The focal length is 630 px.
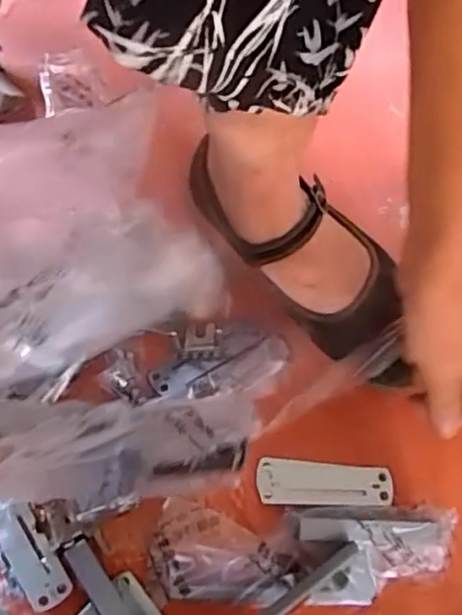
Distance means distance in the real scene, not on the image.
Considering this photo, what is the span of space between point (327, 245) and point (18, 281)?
0.816ft

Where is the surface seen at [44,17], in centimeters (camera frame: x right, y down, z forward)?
(-19.3, -30.0, 66.1)

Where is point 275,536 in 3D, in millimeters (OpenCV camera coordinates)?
(31, 160, 438)

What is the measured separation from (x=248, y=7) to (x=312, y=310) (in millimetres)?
263

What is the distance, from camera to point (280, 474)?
0.456m

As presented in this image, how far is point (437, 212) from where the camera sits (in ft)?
1.130

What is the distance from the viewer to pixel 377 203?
568 millimetres

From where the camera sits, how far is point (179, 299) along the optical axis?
0.280 m

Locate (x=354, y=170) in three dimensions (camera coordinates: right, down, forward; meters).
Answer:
(0.114, -0.126, 0.586)

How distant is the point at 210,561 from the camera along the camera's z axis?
1.398ft

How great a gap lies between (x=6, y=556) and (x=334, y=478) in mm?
232

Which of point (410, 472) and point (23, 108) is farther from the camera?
point (23, 108)

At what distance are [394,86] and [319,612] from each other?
0.489 meters

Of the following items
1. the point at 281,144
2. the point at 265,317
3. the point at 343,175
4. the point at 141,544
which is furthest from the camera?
the point at 343,175

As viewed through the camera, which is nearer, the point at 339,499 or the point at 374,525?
the point at 374,525

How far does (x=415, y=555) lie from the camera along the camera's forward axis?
412 millimetres

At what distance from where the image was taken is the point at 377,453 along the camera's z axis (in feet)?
1.552

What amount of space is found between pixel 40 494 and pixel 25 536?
0.619 ft

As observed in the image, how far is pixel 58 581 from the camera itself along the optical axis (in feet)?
1.356

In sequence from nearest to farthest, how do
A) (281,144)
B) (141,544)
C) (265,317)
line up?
1. (281,144)
2. (141,544)
3. (265,317)

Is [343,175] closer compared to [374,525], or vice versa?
[374,525]

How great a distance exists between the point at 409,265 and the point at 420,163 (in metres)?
0.057

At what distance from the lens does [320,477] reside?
1.505 feet
